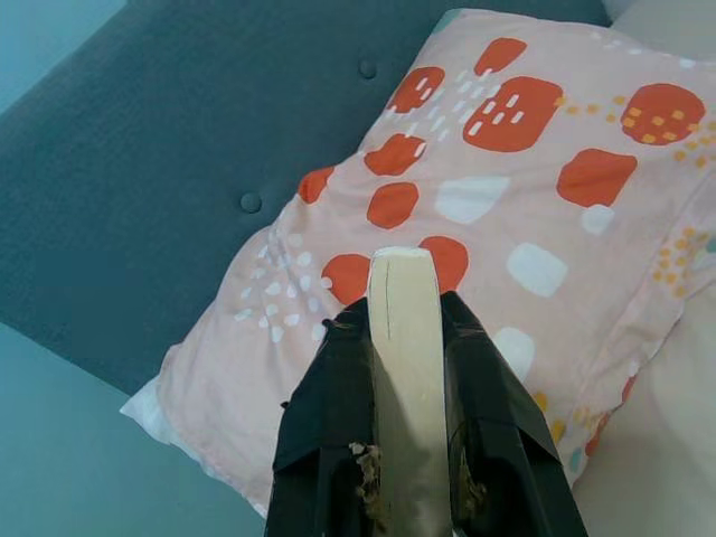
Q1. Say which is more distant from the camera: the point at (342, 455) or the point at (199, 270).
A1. the point at (199, 270)

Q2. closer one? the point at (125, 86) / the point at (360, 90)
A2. the point at (125, 86)

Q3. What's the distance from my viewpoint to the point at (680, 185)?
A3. 14.8 inches

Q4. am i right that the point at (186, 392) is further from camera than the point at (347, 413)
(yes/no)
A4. yes

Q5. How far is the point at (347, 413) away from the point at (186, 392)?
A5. 14.7 inches

